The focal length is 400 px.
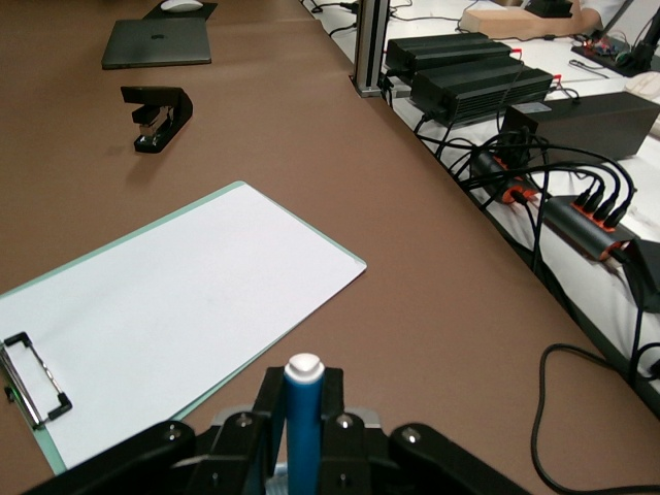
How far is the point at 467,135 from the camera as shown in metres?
0.673

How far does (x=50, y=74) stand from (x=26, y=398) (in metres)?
0.708

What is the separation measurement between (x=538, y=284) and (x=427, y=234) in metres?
0.130

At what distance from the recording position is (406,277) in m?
0.419

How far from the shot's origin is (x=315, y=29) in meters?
1.053

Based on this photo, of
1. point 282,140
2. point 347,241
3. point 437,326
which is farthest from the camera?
point 282,140

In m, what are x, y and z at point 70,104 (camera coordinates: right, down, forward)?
(-0.444, -0.246, 0.670)

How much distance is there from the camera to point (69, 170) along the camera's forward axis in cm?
52.9

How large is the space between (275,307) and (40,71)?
29.47 inches

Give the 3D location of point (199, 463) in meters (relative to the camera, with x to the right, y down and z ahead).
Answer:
(-0.031, 0.049, 0.091)

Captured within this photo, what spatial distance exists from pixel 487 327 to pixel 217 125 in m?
0.505

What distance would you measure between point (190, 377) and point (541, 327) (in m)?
0.323

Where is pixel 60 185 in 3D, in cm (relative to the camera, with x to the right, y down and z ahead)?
(-34.8, -8.2, 50.6)

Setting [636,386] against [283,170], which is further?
[283,170]

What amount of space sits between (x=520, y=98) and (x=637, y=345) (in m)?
0.507

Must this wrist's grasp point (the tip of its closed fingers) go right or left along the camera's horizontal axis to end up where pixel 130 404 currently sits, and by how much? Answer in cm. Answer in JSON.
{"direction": "left", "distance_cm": 14.5}

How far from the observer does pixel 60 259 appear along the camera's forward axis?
41.3 cm

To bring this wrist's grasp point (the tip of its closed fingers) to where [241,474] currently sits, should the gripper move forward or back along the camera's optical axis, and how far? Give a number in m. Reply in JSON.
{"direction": "back", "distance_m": 0.076}

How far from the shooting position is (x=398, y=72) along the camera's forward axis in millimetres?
813

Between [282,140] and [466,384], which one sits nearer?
[466,384]

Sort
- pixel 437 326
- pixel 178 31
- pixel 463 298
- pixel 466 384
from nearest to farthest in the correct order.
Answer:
pixel 466 384
pixel 437 326
pixel 463 298
pixel 178 31

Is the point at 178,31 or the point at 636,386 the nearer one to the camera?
the point at 636,386

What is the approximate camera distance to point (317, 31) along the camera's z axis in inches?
40.90

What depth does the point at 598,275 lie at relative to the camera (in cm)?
44.8

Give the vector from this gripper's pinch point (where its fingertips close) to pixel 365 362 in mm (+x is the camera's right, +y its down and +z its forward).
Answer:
(39, 38, 181)

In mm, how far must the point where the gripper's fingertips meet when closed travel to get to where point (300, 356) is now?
21

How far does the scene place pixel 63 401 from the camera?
0.297 m
